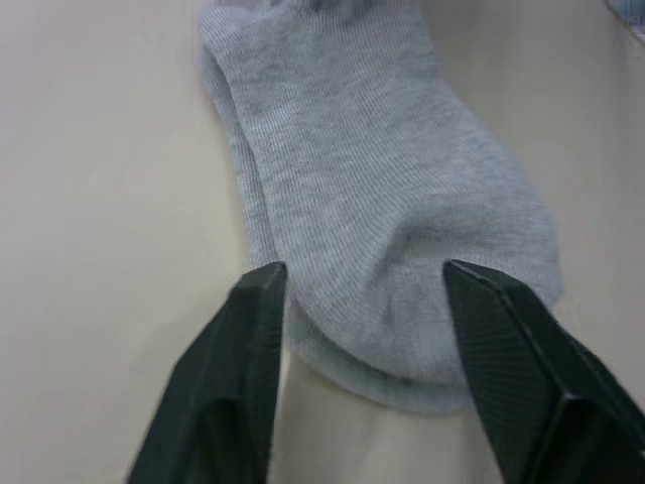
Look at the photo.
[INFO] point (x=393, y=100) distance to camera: 139 mm
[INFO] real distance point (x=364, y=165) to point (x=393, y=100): 35 mm
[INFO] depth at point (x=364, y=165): 119 mm
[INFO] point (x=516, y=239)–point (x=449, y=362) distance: 43 mm
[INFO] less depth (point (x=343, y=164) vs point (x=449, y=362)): point (x=449, y=362)
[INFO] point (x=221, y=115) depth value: 143 mm
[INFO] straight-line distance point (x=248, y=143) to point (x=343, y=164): 34 mm
